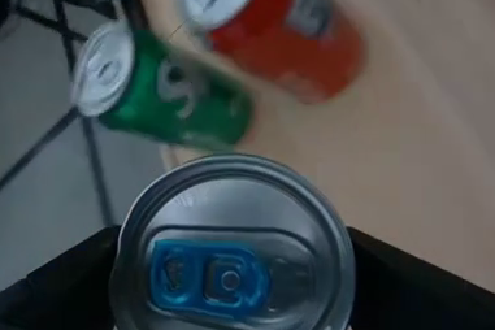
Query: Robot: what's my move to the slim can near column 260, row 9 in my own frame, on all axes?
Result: 0.7 inches to the right / 2.4 inches up / 4.1 inches forward
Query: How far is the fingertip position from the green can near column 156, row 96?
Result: about 5.8 inches
